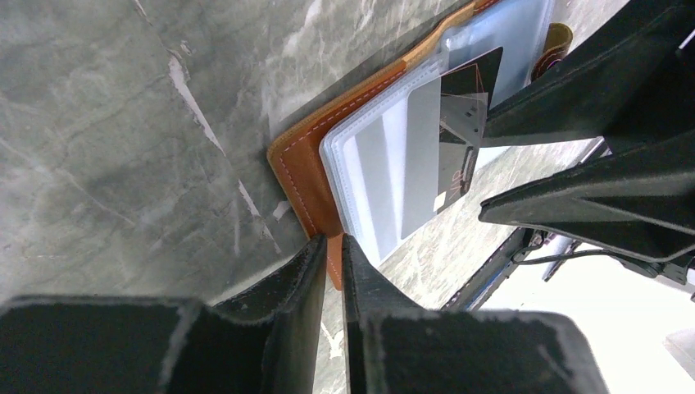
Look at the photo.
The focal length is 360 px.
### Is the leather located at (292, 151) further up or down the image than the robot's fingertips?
up

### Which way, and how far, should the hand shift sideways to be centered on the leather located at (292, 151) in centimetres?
1.1 cm to the left

